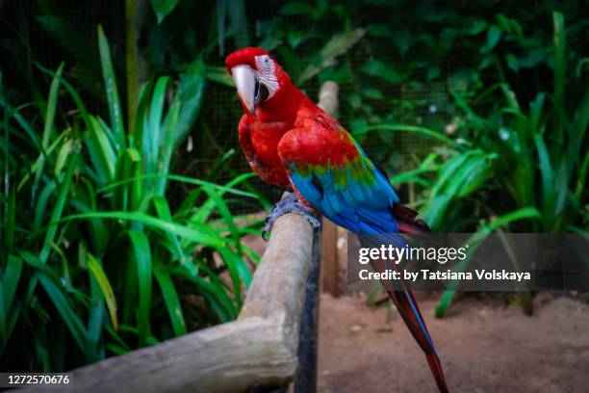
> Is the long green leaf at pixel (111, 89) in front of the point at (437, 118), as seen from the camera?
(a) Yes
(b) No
a
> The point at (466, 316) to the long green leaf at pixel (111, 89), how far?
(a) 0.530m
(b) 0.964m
b
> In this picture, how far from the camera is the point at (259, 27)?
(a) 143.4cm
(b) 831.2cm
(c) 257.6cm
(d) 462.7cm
c
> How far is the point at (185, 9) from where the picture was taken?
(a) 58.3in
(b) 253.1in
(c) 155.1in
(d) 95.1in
d
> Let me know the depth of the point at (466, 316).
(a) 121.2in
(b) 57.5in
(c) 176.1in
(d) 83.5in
d
